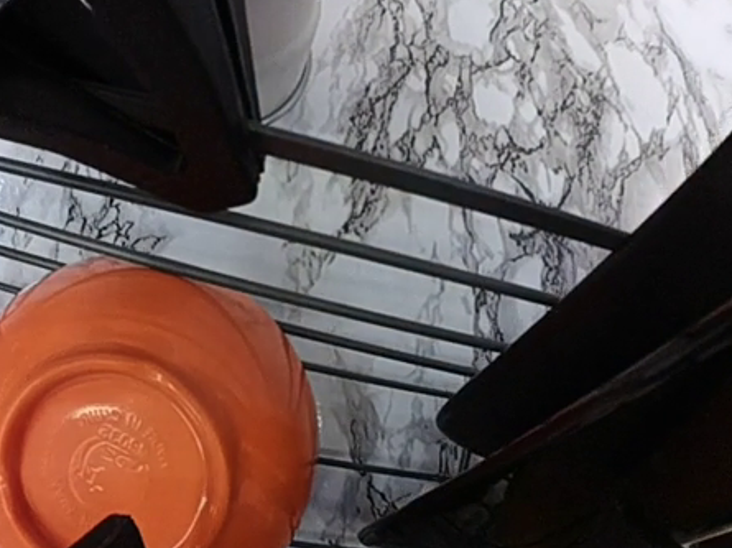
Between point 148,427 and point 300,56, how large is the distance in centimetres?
13.7

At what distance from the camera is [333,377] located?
20.5 cm

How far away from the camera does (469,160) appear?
23.6cm

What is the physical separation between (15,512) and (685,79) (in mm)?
367

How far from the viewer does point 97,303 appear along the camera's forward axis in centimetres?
12.5

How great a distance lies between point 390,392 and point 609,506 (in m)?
0.122

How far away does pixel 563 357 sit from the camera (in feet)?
0.461

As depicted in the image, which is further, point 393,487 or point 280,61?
point 393,487

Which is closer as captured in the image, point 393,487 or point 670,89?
point 393,487

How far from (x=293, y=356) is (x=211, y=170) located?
0.257 feet

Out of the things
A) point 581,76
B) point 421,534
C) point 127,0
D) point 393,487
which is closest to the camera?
point 127,0

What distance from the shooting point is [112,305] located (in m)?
0.127

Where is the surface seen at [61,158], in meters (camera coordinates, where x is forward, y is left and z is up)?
(0.192, 0.116, 0.043)

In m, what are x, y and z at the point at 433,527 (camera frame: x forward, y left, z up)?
(0.144, -0.019, -0.069)

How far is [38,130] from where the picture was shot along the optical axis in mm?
83

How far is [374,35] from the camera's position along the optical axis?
236 millimetres

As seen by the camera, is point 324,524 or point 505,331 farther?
point 505,331

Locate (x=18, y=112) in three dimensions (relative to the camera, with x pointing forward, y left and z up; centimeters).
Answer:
(7.8, 5.7, 2.6)

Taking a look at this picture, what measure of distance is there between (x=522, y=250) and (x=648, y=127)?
0.374 ft

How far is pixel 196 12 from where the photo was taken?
66 mm

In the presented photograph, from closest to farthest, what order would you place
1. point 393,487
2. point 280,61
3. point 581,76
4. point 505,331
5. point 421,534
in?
point 421,534, point 280,61, point 393,487, point 505,331, point 581,76

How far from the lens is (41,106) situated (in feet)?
0.268

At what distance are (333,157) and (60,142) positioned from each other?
5.0 cm
